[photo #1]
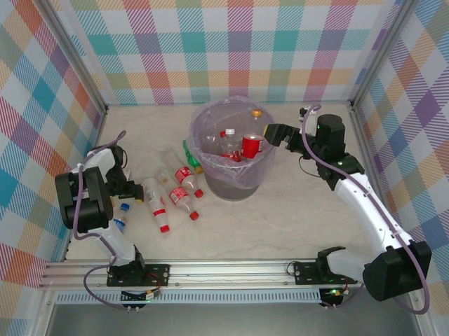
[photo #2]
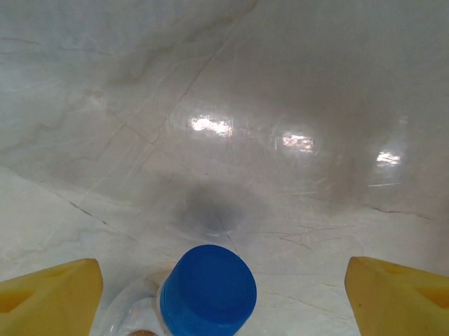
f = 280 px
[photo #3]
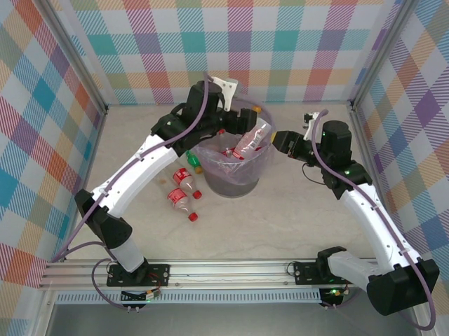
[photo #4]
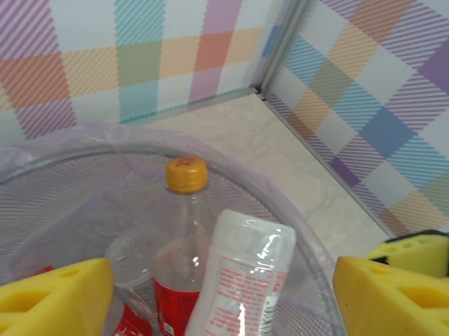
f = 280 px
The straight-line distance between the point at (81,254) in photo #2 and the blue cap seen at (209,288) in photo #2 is 7.7 centimetres.
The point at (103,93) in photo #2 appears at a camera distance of 7.9 centimetres.
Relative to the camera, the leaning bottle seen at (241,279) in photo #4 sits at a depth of 16.9 centimetres.
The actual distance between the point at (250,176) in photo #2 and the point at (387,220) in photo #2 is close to 5.5 centimetres.
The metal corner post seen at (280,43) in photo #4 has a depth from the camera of 70.0 centimetres.
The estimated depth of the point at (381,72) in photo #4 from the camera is 56.8 centimetres.
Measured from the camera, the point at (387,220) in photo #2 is 10.1 centimetres away.
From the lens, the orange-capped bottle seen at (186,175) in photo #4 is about 19.3 centimetres away.
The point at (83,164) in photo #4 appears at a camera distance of 18.5 centimetres.
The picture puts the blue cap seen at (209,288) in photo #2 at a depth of 8.8 centimetres.
